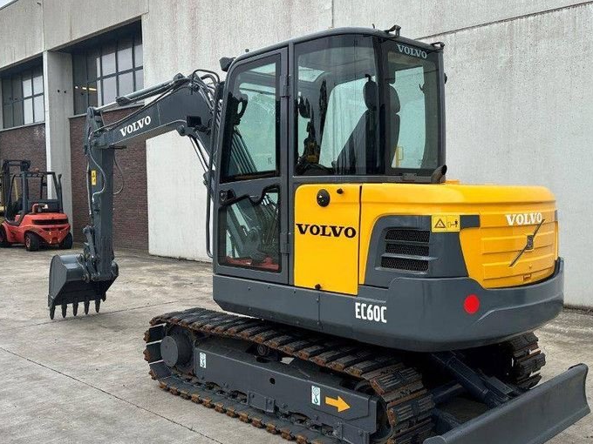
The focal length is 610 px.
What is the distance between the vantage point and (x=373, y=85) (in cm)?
399

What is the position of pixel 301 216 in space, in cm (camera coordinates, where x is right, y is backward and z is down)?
(3, -422, -4)

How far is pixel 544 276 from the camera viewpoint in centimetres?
429

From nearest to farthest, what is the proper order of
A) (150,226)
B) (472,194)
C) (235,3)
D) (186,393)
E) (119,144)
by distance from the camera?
(472,194) → (186,393) → (119,144) → (235,3) → (150,226)

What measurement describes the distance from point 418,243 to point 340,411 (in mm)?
1289

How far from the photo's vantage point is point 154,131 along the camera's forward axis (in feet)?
21.5

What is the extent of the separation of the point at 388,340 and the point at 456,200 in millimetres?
973

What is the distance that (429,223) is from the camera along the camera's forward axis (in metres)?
3.58

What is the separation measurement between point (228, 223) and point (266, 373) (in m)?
1.22

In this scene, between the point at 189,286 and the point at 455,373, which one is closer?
the point at 455,373

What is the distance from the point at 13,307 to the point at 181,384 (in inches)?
202

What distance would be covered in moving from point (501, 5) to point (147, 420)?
8121mm

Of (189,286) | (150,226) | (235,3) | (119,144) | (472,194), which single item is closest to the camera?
(472,194)

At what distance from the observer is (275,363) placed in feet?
15.3

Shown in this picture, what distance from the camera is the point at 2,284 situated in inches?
460

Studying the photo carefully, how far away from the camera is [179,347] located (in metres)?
5.46

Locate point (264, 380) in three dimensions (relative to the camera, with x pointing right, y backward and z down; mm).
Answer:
(-241, -4634, 1201)

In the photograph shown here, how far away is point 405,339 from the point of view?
373cm

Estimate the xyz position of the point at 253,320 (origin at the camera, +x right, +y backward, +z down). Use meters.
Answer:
(-0.36, -5.15, 0.83)

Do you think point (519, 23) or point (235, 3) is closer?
point (519, 23)

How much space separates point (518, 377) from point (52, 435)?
3653 millimetres

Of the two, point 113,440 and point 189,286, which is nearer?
point 113,440

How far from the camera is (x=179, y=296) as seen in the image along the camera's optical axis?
33.8ft
